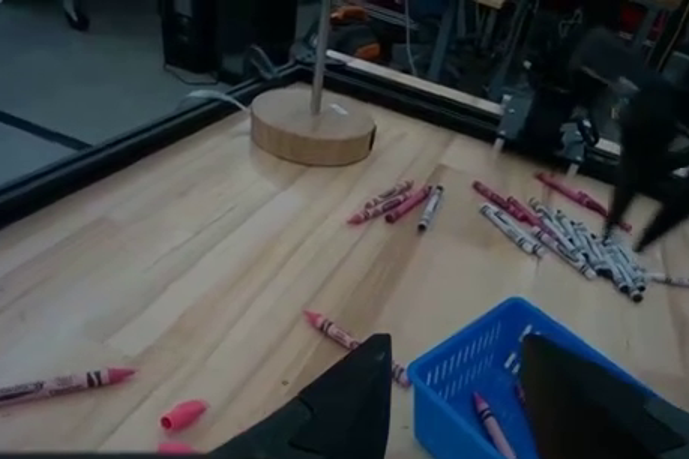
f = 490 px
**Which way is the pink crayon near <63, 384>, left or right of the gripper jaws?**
left

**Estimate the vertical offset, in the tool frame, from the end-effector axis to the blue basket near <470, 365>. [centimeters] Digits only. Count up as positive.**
-10.6

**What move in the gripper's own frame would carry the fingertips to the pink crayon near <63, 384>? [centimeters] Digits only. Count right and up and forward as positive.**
-20.4, -9.1, 12.9

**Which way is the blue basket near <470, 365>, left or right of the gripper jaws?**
right

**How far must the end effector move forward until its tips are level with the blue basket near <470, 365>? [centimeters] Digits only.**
17.8

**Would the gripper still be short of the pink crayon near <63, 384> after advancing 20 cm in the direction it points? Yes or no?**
no

